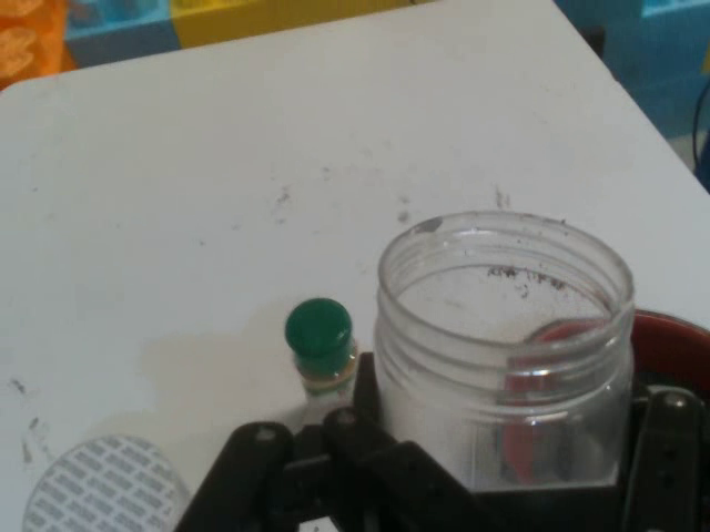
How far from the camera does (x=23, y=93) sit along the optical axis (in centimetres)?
66.6

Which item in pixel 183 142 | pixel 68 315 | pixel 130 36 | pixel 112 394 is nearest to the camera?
pixel 112 394

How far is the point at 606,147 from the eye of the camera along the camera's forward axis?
565 mm

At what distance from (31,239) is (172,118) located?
0.558ft

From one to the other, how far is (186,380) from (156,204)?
0.175 meters

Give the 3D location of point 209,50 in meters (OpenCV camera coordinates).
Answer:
(-0.153, -0.220, 0.694)

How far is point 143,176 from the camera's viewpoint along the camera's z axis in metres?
0.580

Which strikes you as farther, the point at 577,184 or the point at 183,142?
the point at 183,142

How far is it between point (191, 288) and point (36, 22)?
59.0cm

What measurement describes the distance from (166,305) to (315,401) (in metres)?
0.164

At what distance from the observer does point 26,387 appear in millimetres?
453

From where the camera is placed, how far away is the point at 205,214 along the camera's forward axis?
1.792 feet

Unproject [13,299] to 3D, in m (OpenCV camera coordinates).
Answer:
(-0.255, 0.027, 0.502)

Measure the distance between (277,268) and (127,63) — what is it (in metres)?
0.328

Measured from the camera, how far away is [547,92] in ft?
2.024

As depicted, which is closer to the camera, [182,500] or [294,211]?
[182,500]

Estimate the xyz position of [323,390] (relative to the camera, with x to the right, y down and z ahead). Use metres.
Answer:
(-0.019, 0.070, 0.371)

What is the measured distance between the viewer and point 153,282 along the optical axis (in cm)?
50.5

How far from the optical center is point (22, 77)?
800 mm

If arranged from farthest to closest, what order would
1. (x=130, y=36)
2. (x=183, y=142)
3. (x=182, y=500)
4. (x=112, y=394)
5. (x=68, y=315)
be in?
(x=130, y=36)
(x=183, y=142)
(x=68, y=315)
(x=112, y=394)
(x=182, y=500)

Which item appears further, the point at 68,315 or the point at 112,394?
the point at 68,315

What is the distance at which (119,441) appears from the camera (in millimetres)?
296

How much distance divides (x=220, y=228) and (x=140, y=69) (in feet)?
0.813
